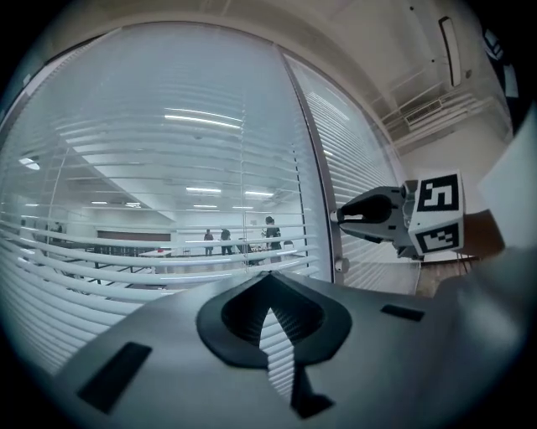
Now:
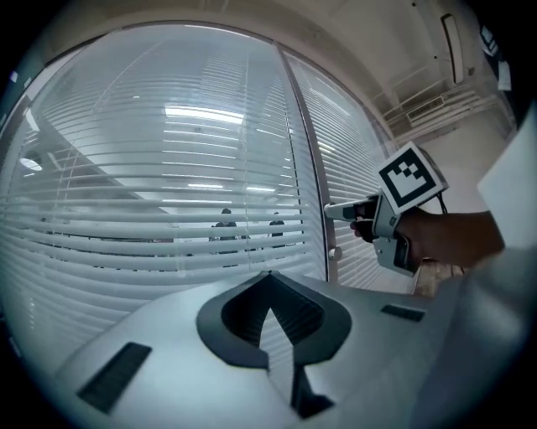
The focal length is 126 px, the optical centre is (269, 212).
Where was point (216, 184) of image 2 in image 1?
[214, 188]
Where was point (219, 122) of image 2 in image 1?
[219, 125]
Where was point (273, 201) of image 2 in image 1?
[276, 206]
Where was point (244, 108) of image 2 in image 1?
[244, 112]
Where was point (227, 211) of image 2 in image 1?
moved
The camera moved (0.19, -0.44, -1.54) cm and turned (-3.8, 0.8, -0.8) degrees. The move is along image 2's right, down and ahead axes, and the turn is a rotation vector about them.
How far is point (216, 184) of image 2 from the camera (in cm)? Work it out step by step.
In image 1: (214, 188)
Lens distortion: small
Corrected for the turn = (214, 188) rotated by (3.8, -0.8, 0.8) degrees = (211, 178)
Parallax in y = 178 - 184 = -6 px, too small to triangulate
Depth ≈ 19.1 cm
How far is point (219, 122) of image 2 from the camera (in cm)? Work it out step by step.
In image 1: (219, 125)
Lens distortion: too large to triangulate
Depth ≈ 20.3 cm
